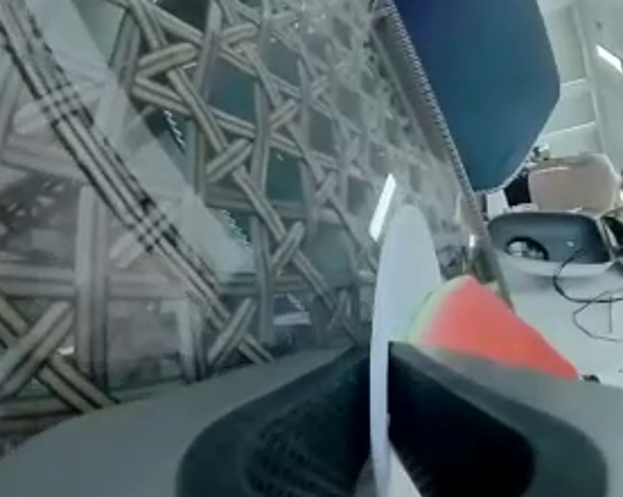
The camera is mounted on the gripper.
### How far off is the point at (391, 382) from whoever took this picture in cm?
10.4 cm.

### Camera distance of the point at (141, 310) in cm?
9.5 cm.

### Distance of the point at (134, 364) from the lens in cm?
9.2 cm.

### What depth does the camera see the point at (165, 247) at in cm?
10.3 cm.

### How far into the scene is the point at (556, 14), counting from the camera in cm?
367.8 cm.

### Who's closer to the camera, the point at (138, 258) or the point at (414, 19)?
The point at (138, 258).

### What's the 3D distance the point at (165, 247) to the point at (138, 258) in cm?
0.9 cm.

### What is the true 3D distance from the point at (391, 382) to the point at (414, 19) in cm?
56.7 cm.

